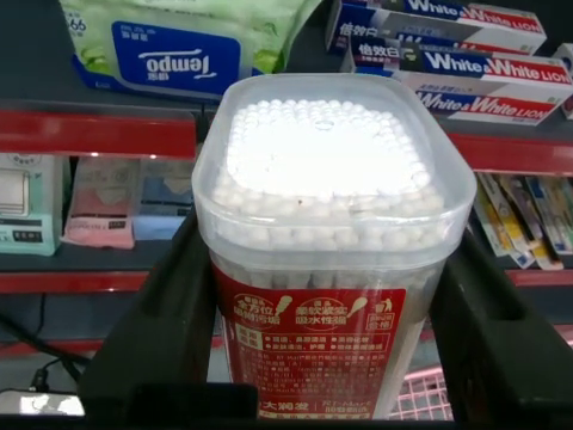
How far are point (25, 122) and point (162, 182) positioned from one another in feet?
1.373

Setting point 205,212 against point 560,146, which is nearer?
point 205,212

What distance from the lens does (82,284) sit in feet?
2.317

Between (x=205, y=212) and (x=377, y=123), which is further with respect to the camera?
(x=377, y=123)

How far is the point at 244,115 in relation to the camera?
114 millimetres

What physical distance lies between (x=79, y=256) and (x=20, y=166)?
0.177 meters

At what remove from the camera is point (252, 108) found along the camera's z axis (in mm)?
117

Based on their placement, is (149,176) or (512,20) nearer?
(512,20)

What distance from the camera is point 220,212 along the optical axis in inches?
3.40

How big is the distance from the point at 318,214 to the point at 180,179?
709 millimetres

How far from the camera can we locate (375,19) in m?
0.397

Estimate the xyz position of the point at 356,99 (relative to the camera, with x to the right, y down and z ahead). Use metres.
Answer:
(0.021, -0.036, 0.122)

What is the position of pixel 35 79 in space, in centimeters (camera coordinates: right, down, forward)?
(-22.1, -11.9, 34.2)

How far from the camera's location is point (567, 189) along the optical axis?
945 millimetres

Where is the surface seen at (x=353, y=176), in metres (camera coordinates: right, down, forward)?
(0.016, -0.009, 0.095)

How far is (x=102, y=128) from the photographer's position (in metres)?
0.344

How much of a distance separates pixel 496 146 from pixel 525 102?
0.050 metres

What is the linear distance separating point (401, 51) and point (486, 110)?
0.382ft

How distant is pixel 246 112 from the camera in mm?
115

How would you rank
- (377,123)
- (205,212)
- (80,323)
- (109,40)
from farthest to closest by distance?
(80,323), (109,40), (377,123), (205,212)

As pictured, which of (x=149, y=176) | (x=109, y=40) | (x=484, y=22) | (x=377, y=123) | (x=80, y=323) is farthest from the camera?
(x=80, y=323)

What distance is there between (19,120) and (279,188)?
33.6 cm

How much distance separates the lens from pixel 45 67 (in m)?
0.352
